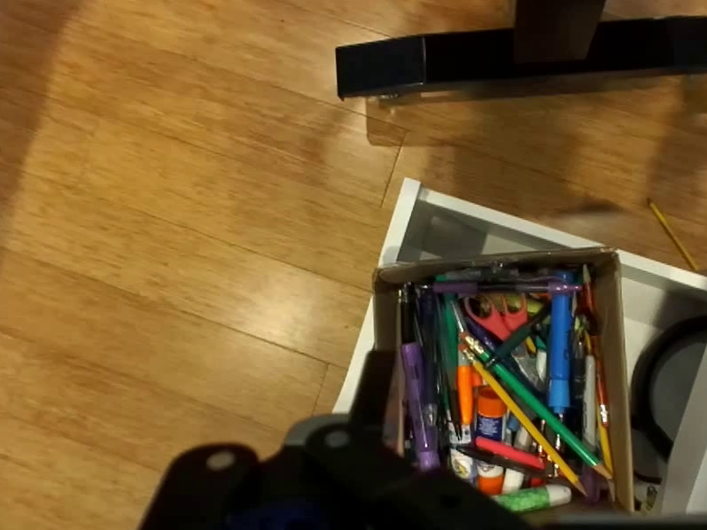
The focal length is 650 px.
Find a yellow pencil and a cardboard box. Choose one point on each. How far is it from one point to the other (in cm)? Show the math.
Yellow pencil: pixel (493, 381), depth ≈ 55.4 cm
Cardboard box: pixel (394, 275), depth ≈ 54.0 cm
Offset in the image plane ≈ 12.2 cm
Depth offset = 55.4 − 54.0 = 1.4 cm
Straight-line distance = √(offset in the image plane² + depth offset²) = √(12.2² + 1.4²) = 12.3 cm
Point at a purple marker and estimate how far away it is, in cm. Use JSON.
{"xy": [409, 348], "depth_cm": 54.9}
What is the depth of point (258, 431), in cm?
110.1
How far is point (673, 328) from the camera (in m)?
0.693
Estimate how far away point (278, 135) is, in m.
1.097
